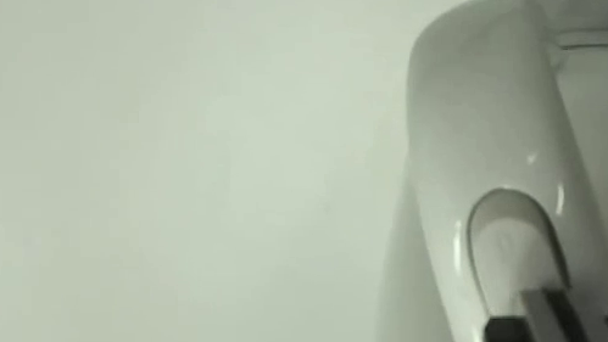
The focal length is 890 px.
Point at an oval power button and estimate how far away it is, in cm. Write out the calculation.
Pixel: (512, 240)
Endpoints: (471, 263), (556, 237)
Size in the image = sqrt((556 - 471)^2 + (263 - 237)^2) = 89 px
True size ≈ 1.8 cm
Distance = focal length * true size / size in the image = 890 * 1.8 / 89 = 18.0 cm
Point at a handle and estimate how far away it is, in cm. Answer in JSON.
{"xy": [478, 80], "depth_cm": 20.0}
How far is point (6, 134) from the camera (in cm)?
43.4
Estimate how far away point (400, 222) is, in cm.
38.3
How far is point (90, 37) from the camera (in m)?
0.406
